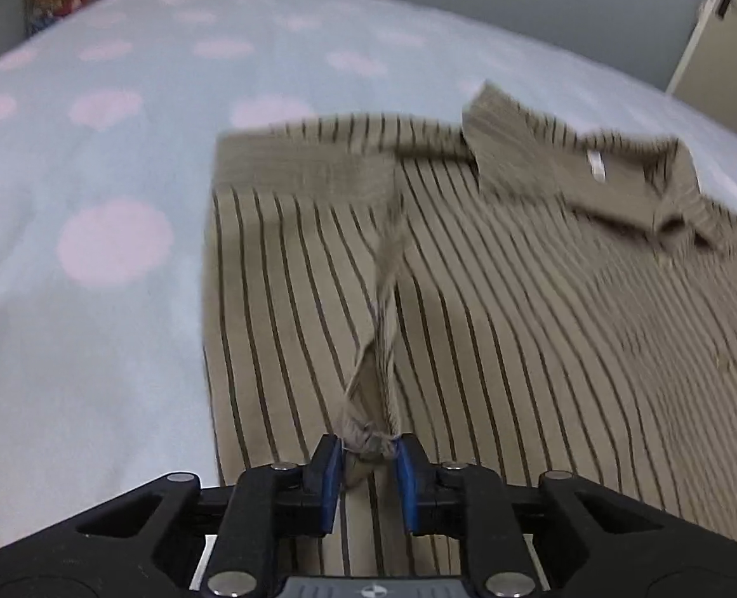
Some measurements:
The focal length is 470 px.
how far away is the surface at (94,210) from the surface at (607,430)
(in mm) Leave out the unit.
305

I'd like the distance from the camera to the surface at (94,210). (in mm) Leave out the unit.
247

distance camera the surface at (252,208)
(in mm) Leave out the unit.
247

